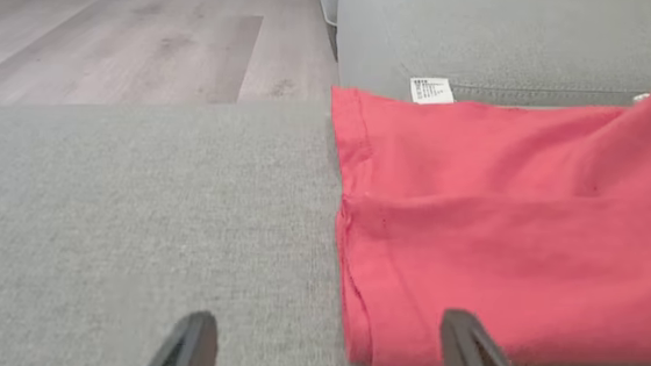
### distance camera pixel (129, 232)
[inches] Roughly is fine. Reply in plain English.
Around 10 inches.

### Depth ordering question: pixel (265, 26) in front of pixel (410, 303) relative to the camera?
no

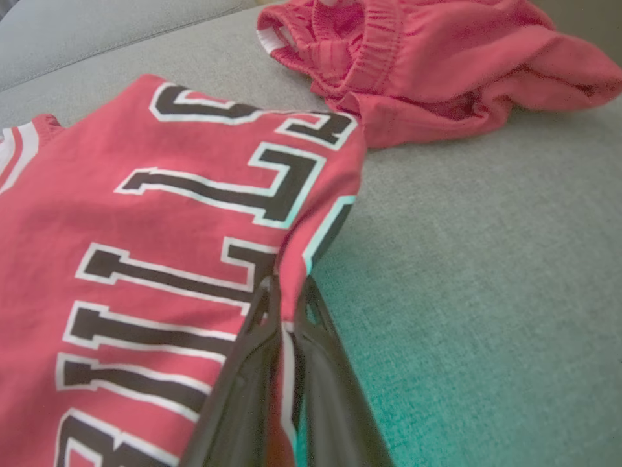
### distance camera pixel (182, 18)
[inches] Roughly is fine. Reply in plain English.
Around 20 inches.

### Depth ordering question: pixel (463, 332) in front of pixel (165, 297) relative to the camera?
no

